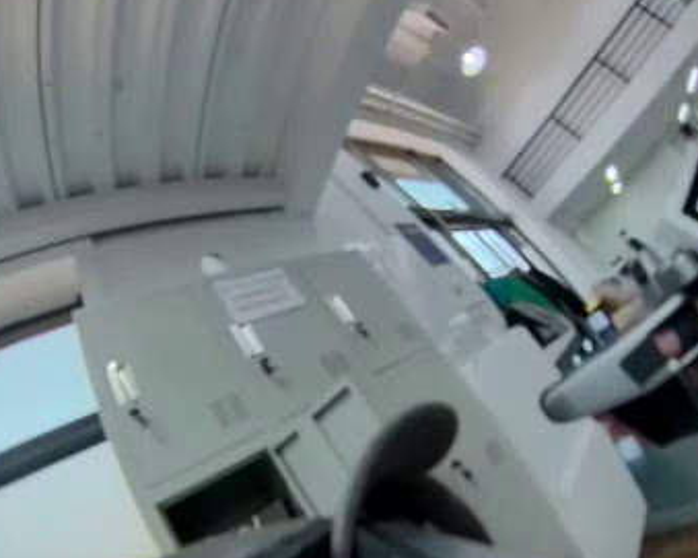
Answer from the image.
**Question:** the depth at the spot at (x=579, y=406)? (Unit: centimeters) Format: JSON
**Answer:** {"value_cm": 15.0}

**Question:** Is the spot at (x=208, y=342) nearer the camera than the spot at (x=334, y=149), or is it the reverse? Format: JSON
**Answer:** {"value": "spot at (x=208, y=342)"}

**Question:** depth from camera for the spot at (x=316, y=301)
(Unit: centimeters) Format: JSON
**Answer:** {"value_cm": 88.4}

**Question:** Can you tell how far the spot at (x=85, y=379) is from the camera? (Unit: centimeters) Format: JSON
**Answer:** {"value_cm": 106.7}

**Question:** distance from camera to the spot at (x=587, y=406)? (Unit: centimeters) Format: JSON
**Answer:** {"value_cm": 14.7}

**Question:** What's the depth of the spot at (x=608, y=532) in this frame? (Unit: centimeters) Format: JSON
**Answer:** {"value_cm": 63.5}

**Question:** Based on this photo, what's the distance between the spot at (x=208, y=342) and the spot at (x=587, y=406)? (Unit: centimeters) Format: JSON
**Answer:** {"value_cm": 69.0}

